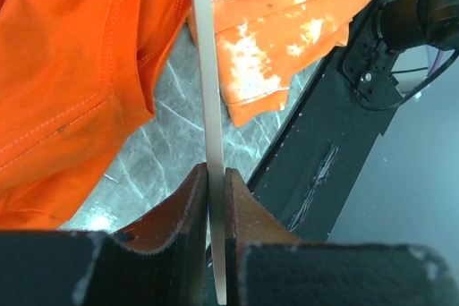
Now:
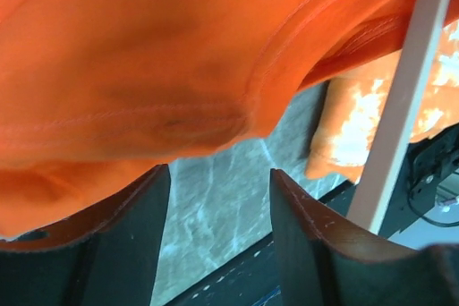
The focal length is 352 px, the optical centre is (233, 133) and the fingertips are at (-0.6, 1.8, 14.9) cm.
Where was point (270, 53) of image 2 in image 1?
[105, 55]
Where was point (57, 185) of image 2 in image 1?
[25, 212]
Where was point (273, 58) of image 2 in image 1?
[108, 57]
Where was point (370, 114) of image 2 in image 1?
[252, 52]
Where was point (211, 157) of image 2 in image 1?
[149, 149]
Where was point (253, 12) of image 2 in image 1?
[77, 38]
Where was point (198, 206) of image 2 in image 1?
[162, 190]
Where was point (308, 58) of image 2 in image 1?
[128, 45]
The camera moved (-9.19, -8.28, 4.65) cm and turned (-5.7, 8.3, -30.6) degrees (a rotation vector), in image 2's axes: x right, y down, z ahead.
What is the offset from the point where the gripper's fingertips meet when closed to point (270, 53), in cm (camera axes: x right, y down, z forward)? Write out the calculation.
Match in image 1: (105, 55)
Lens distortion: small
With the camera's turn undone = (105, 55) rotated by (5.7, -8.3, 30.6) degrees = (115, -61)
Parallax in x = 115 − 270 = -155 px
Pixels from centre = 115 − 233 = -118 px
Depth = (focal length × move right − pixels from centre × move ahead) / parallax = (352 × (-9.19) − (-118) × 4.65) / (-155) = (-3234.88 − (-548.7)) / (-155) = -2686.18 / (-155) = 17.3 cm
Right of the camera = (x − centre x) × depth / focal length = (270 − 233) × 17.3 / 352 = 1.8 cm
Down from the camera = (y − centre y) × depth / focal length = (53 − 133) × 17.3 / 352 = -3.9 cm
From the fingertips = (right, down, depth) − fingertips = (1.8, -3.9, 17.3) − (-0.6, 1.8, 14.9) = (2.4, -5.7, 2.4) cm
Between the fingers? no
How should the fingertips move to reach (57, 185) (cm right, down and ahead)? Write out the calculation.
Match in image 1: (25, 212)
Lens distortion: small
With the camera's turn undone = (25, 212) rotated by (5.7, -8.3, 30.6) degrees = (-52, 41)
Parallax in y = 41 − 185 = -144 px
Pixels from centre = 41 − 133 = -92 px
Depth = (focal length × move down − pixels from centre × move ahead) / parallax = (352 × (-8.28) − (-92) × 4.65) / (-144) = (-2914.56 − (-427.8)) / (-144) = -2486.76 / (-144) = 17.3 cm
Right of the camera = (x − centre x) × depth / focal length = (57 − 233) × 17.3 / 352 = -8.7 cm
Down from the camera = (y − centre y) × depth / focal length = (185 − 133) × 17.3 / 352 = 2.6 cm
From the fingertips = (right, down, depth) − fingertips = (-8.7, 2.6, 17.3) − (-0.6, 1.8, 14.9) = (-8.1, 0.8, 2.4) cm
Between the fingers? no
